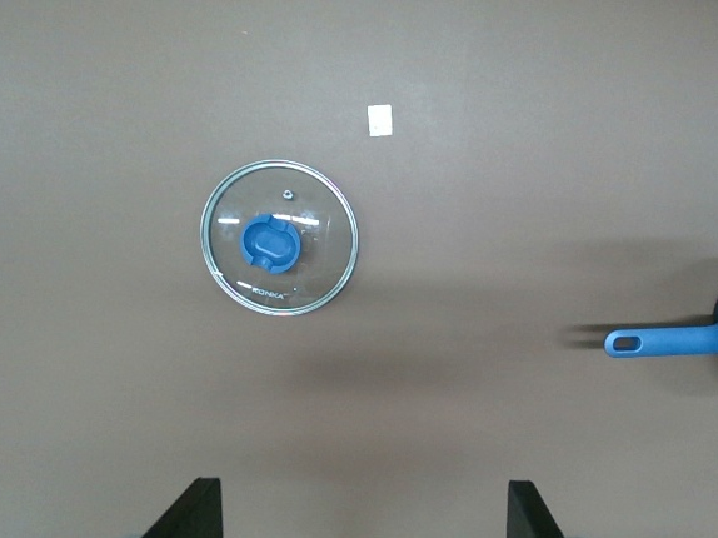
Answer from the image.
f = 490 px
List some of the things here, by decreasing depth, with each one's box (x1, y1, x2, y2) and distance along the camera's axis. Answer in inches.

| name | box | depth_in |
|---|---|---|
| white paper square | [368, 105, 393, 136] | 20.1 |
| glass pot lid | [200, 160, 358, 315] | 19.4 |

